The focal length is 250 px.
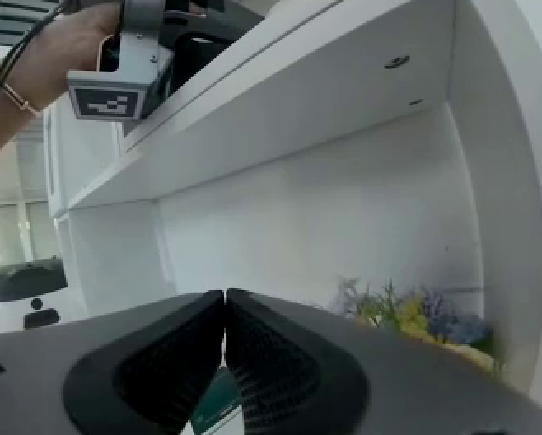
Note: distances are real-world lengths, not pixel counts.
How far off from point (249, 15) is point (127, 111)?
132mm

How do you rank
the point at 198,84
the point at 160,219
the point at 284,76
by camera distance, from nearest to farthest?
the point at 284,76, the point at 198,84, the point at 160,219

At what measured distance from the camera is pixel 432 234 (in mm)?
288

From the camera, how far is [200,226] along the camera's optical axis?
21.60 inches

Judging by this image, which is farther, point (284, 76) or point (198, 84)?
point (198, 84)

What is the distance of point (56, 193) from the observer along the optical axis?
1.564 feet

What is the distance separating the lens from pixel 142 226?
61.2 cm

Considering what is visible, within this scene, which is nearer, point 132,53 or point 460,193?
point 132,53

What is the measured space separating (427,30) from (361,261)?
301 mm

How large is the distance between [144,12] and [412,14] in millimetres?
158

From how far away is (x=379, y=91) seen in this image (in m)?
0.164

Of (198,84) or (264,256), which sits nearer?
(198,84)

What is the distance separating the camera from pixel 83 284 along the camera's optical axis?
1.598 ft

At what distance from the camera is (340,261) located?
1.208 ft

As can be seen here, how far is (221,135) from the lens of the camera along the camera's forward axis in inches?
7.53

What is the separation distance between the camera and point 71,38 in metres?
0.116

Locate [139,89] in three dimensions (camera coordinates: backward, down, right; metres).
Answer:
(-0.132, -0.081, -0.085)

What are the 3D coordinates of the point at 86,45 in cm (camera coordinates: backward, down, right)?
(-12.1, -12.0, -13.2)

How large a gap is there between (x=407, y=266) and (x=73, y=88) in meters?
0.386

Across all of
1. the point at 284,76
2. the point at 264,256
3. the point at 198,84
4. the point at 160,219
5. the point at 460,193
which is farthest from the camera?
the point at 160,219

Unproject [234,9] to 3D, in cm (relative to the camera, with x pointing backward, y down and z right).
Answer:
(-15.8, -16.9, -2.5)

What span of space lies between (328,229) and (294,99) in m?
0.250

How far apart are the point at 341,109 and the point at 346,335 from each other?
0.562ft
